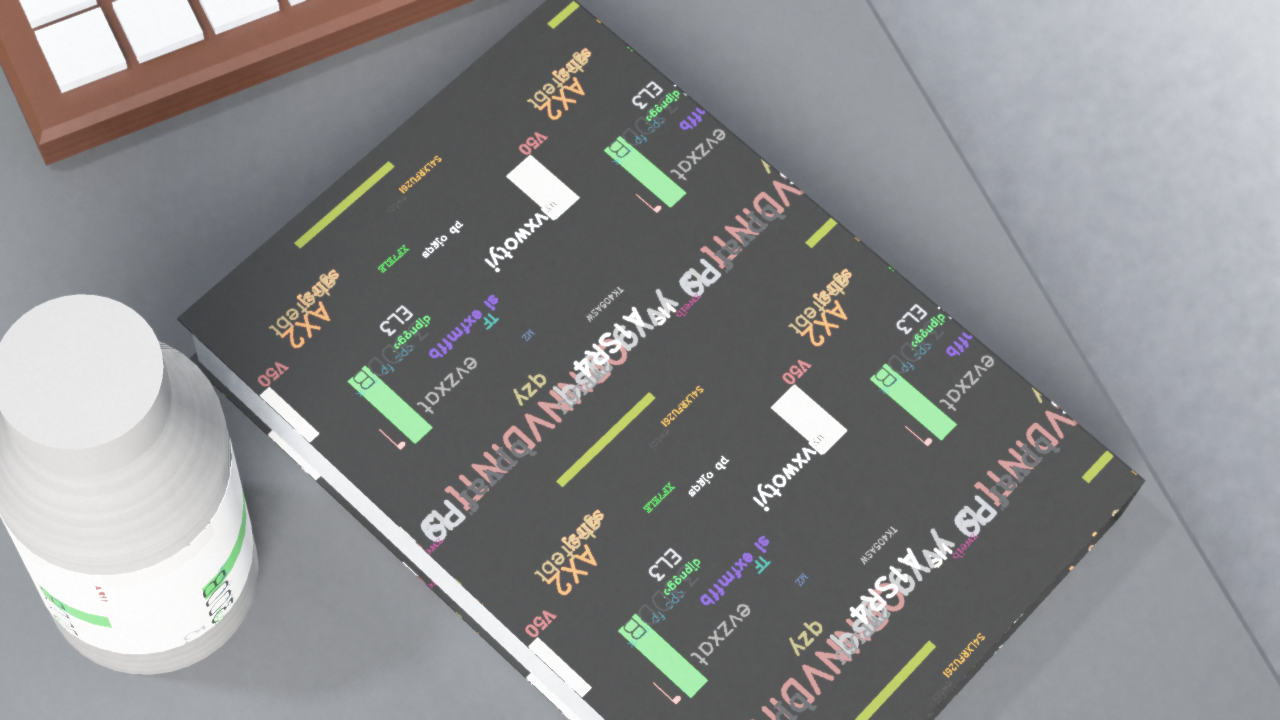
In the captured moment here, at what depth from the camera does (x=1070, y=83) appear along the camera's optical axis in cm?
109.9

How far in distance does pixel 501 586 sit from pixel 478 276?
72mm

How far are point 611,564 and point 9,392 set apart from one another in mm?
140

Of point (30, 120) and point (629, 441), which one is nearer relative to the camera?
point (629, 441)

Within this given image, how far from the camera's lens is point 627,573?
51.5 centimetres

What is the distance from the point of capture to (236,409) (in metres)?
0.550

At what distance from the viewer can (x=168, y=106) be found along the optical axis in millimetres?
572

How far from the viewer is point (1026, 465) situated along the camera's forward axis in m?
0.531

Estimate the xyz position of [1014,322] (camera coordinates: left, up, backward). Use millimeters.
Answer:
(-87, 9, -570)

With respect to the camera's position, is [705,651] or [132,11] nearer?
[705,651]

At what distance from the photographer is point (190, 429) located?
0.454 meters

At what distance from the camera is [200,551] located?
47.6 centimetres

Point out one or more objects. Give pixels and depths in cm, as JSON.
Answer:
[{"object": "bottle", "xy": [122, 487], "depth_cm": 44.5}]

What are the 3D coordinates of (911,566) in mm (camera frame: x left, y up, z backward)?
(-58, -44, -519)

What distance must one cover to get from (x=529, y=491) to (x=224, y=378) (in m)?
0.077

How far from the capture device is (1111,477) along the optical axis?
53.1cm

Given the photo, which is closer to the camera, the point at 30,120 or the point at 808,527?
the point at 808,527

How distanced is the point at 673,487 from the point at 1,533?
14.7 cm
